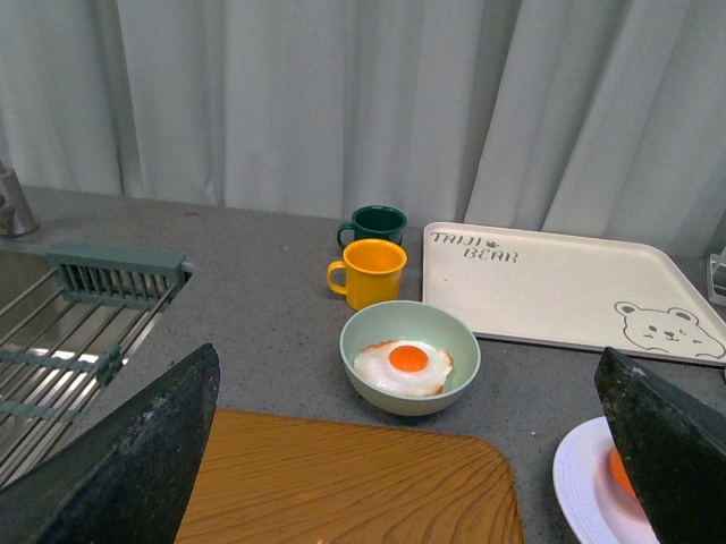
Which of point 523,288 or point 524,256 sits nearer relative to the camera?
point 523,288

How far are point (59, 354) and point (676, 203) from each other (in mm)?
890

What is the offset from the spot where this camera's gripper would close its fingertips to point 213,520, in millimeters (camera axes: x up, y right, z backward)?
(-158, -118, -225)

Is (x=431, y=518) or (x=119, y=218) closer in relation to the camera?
(x=431, y=518)

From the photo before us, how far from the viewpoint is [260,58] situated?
2.115ft

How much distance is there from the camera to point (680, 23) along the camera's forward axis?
549mm

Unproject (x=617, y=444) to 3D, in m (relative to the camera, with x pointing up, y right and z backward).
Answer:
(-0.034, 0.053, -0.093)

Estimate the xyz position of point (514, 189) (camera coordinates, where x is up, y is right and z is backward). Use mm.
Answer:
(138, 236, -702)

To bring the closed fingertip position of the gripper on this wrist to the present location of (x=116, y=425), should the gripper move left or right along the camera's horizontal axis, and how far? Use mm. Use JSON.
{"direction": "left", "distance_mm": 49}

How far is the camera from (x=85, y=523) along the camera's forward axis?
0.059 meters

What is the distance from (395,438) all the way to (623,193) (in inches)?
21.36

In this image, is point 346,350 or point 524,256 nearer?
point 346,350

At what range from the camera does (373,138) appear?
695 millimetres

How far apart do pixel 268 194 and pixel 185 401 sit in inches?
28.30

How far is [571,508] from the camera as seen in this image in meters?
0.329

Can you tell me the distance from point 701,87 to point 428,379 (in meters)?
0.541

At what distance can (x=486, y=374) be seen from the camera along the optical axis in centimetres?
48.6

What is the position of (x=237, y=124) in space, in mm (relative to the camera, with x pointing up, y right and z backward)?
(242, -195, -707)

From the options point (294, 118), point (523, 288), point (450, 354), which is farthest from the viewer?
point (294, 118)

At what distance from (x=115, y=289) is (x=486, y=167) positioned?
22.95 inches

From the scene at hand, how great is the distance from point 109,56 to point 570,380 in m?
0.787

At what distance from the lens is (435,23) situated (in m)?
0.587

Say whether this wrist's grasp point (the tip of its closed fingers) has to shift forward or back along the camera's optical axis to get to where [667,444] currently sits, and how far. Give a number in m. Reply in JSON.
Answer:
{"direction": "back", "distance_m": 0.023}

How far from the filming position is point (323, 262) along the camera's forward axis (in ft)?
2.156

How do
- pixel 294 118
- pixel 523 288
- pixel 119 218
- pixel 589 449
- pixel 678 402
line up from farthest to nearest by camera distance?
pixel 119 218 → pixel 294 118 → pixel 523 288 → pixel 589 449 → pixel 678 402

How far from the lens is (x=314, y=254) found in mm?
675

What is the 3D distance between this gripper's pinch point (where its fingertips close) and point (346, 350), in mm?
335
